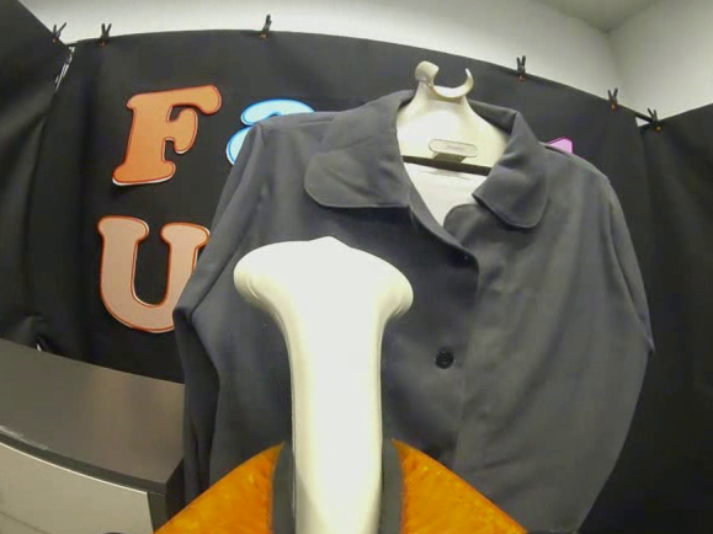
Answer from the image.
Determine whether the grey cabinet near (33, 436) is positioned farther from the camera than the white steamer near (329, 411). yes
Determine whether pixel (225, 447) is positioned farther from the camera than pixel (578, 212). no
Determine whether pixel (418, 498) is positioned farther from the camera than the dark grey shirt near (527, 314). no
